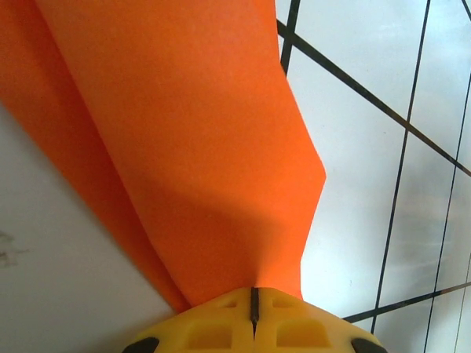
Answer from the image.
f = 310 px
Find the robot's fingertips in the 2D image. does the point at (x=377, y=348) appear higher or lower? Lower.
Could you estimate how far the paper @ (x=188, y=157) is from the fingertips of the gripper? 4.9 centimetres.
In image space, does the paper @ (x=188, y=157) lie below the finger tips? No.
